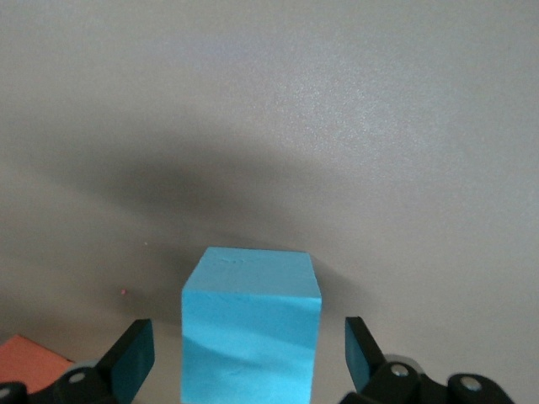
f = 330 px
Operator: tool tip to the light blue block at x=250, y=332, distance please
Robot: 0.9 inches.
